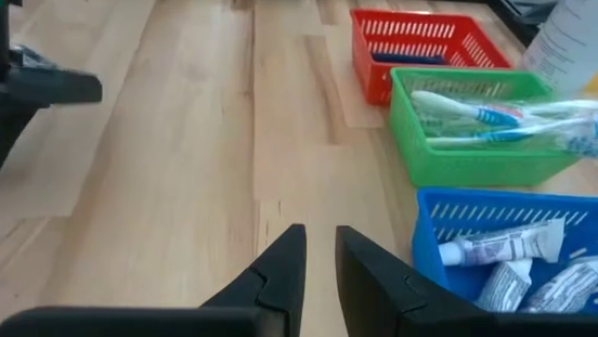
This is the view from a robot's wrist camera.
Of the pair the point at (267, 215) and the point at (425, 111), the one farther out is the point at (425, 111).
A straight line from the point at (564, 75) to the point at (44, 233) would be 46 cm long.
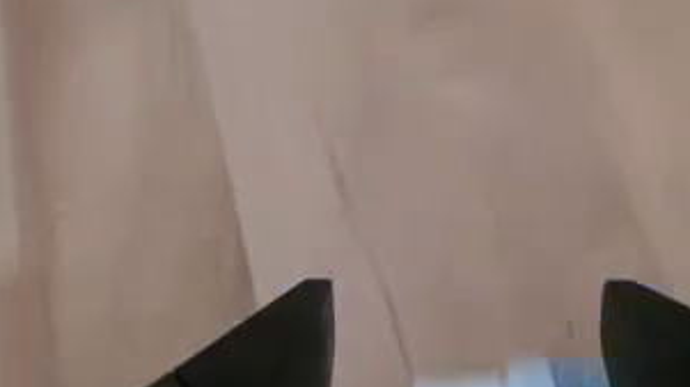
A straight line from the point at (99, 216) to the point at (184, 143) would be 3 cm long.
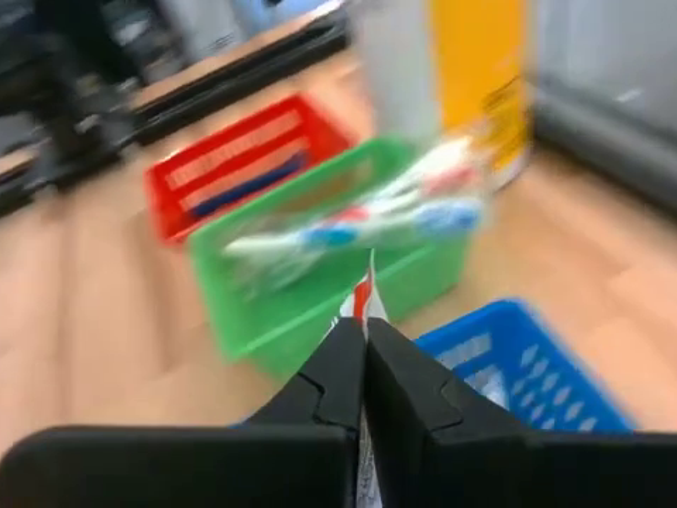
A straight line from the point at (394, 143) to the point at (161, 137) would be 34 cm long.
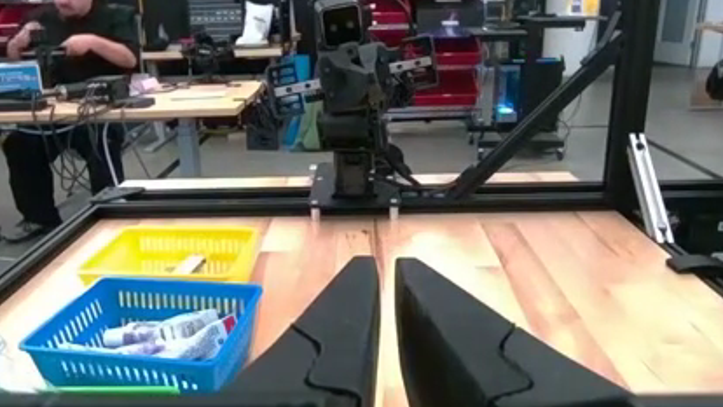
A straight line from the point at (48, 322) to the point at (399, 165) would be 51 cm long.
